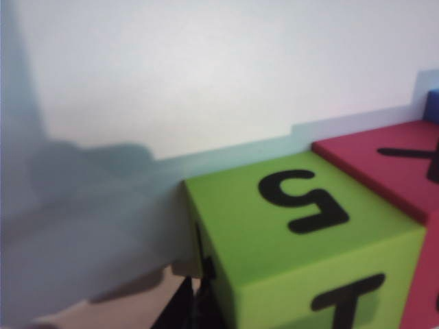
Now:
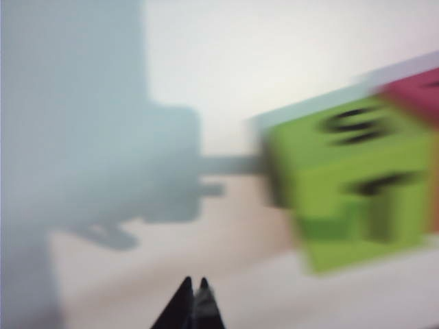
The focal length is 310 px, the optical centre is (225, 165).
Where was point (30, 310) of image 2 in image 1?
out of view
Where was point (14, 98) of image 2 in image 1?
out of view
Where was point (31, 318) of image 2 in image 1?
out of view
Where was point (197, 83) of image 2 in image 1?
[202, 130]
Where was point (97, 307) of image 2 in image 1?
out of view
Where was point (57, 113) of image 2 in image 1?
out of view
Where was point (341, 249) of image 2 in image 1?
out of view
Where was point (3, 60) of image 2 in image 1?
out of view
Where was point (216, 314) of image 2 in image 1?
on the gripper
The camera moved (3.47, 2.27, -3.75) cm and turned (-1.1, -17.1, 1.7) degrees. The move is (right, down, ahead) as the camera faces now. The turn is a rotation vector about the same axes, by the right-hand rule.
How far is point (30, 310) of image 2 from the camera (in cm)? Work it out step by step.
Same point in image 1: out of view, so can't triangulate
Estimated depth ≈ 19.9 cm
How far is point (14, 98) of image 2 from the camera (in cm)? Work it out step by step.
Same point in image 1: out of view, so can't triangulate
Estimated depth ≈ 13.7 cm
